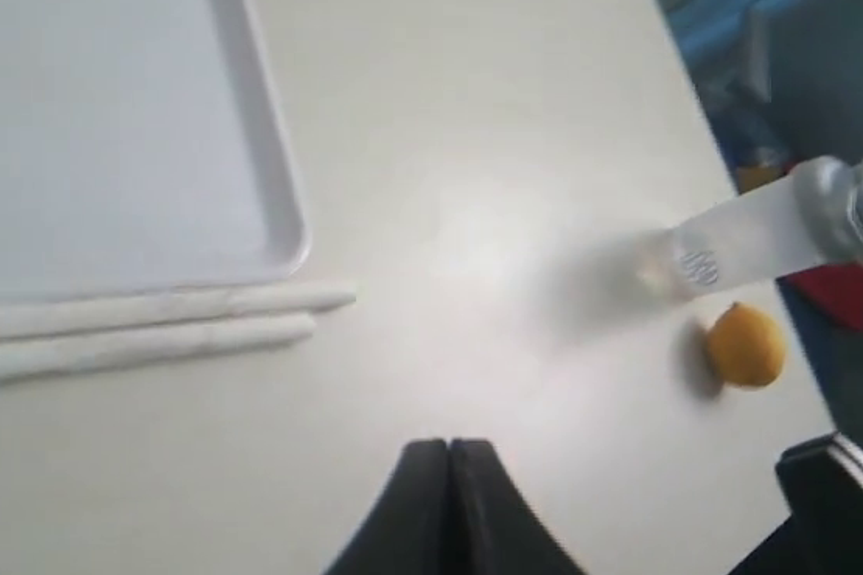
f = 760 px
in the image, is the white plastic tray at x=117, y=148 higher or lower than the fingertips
higher
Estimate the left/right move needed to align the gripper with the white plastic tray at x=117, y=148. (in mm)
left 141 millimetres
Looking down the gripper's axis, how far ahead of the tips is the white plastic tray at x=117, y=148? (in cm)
approx. 23.2 centimetres
